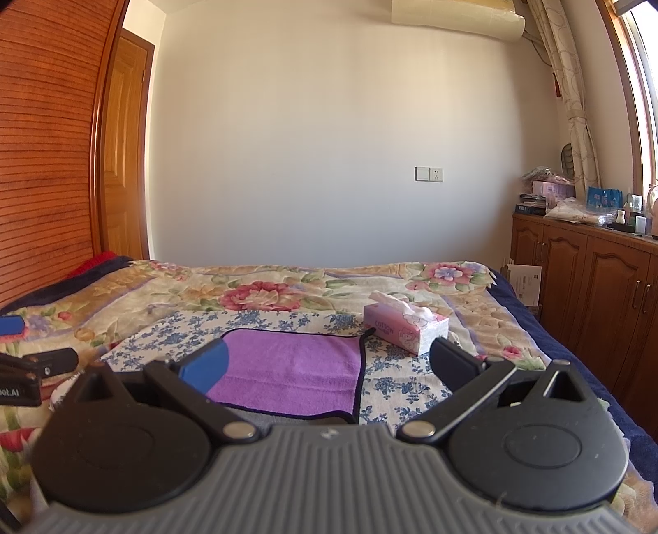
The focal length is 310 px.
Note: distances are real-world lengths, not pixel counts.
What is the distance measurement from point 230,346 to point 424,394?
1.142 ft

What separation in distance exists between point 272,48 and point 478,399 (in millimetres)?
2120

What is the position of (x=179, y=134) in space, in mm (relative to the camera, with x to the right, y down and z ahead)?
(-1037, -925, 1742)

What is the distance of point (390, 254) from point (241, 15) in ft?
6.452

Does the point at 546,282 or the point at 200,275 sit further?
the point at 546,282

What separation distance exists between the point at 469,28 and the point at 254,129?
1.539 metres

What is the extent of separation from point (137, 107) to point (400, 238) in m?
2.006

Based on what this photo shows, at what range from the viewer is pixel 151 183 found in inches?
72.63

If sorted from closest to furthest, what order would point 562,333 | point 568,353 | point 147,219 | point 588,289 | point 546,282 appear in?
point 568,353
point 588,289
point 562,333
point 546,282
point 147,219

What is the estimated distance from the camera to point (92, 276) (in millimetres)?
809

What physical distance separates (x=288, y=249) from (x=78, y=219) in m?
1.243

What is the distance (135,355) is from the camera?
46.7 centimetres

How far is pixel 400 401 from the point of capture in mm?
381

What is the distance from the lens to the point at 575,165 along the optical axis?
3.912ft

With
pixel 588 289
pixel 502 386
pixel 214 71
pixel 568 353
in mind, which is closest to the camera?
pixel 502 386

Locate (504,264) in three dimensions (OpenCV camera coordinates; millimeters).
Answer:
(1092, -31, 1697)

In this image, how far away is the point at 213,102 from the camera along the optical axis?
5.485 feet

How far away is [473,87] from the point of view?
1.493 m

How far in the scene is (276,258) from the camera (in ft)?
6.184

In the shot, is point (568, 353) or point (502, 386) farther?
point (568, 353)

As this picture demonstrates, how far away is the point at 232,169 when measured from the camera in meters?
1.776

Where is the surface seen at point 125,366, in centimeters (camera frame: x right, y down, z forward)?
(-36.4, 17.1, 42.8)
